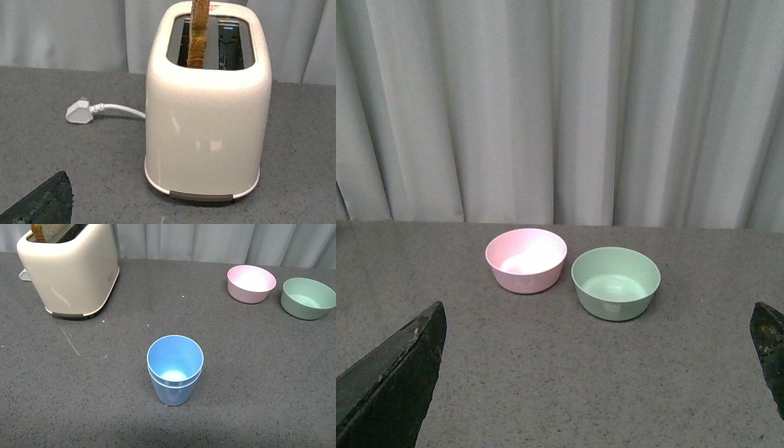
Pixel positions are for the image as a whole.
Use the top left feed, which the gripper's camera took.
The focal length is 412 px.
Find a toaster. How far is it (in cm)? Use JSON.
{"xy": [208, 107], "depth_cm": 38.9}
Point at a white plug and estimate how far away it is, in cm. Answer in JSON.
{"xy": [81, 111], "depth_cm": 57.5}
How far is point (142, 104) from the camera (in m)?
0.63
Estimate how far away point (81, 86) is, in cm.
66.4
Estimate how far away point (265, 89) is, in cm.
39.7
